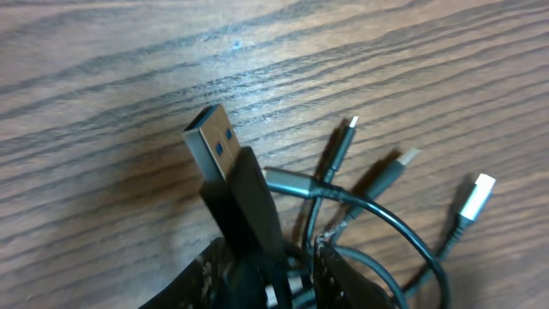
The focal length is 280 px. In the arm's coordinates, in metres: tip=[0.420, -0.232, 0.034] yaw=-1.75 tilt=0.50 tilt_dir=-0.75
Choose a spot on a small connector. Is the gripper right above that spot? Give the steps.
Small connector: pixel (481, 192)
Going straight down, the gripper lands at: (272, 253)
Error right in the image ~ 0.144 m
Error up in the image ~ 0.009 m
Image right, in the arm's axes = (cos(yaw), sin(yaw)) = (cos(-1.75), sin(-1.75)) = (-0.178, -0.984)
Image up, in the arm's axes = (-sin(yaw), cos(yaw)) = (0.984, -0.178)
Move = error right * image right + error up * image up = 0.144 * (-0.178, -0.984) + 0.009 * (0.984, -0.178) = (-0.017, -0.143) m
New position = tip + move = (0.420, -0.232) + (-0.017, -0.143) = (0.403, -0.375) m
Distance to move = sqrt((-0.017)**2 + (-0.143)**2) = 0.144 m
Lined up (within 0.02 m)? 0.144 >= 0.02, so no
